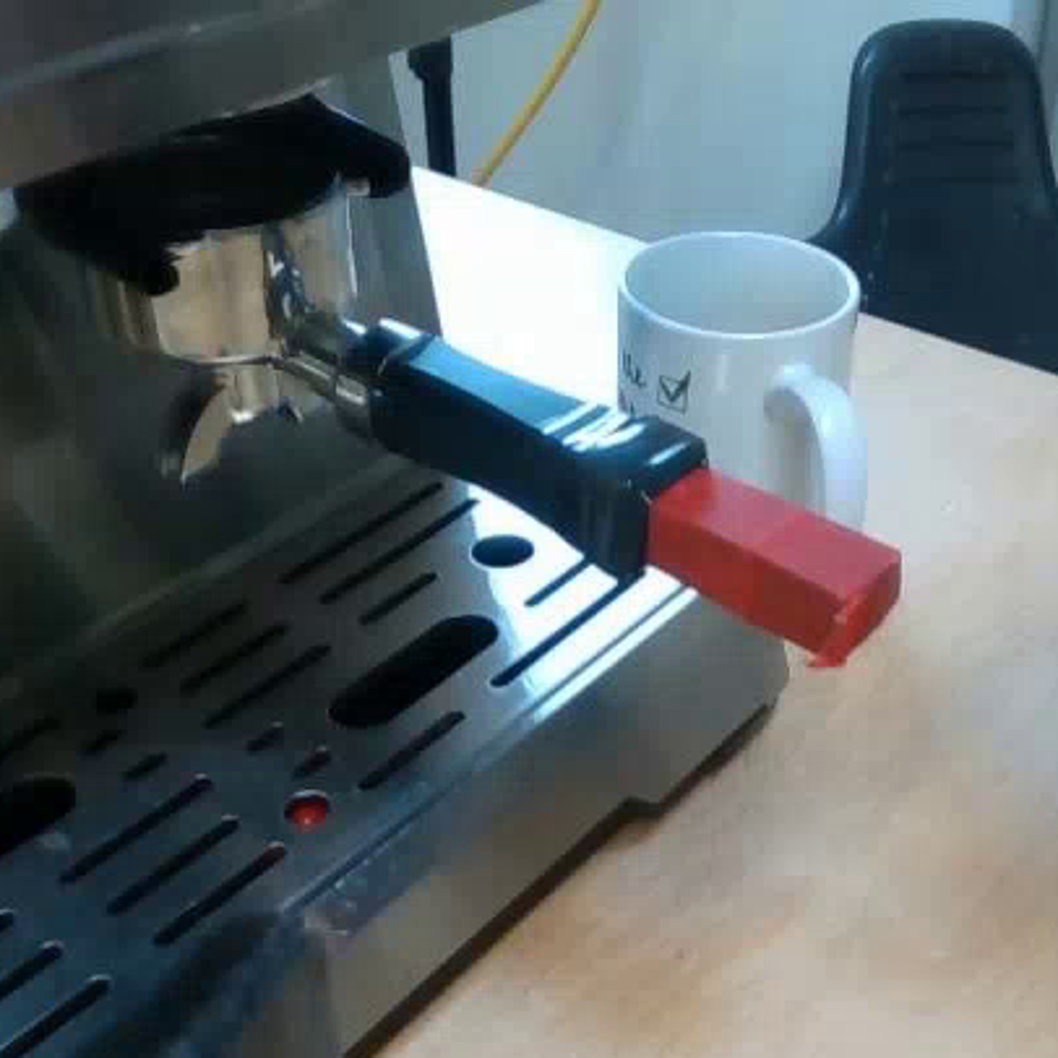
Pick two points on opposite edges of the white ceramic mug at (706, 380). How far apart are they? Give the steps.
True size ~ 7.5 cm
Endpoints: (621, 380), (848, 380)
Size in pixels = 848 - 621 = 227 px
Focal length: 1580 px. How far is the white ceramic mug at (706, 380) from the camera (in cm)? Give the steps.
Distance = focal length * true size / size in pixels = 1580 * 7.5 / 227 = 52.2 cm
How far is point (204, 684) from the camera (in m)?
0.411
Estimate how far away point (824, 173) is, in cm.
158.1
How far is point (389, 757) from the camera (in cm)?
39.0
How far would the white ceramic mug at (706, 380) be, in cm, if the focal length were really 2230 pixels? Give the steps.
Distance = focal length * true size / size in pixels = 2230 * 7.5 / 227 = 73.7 cm
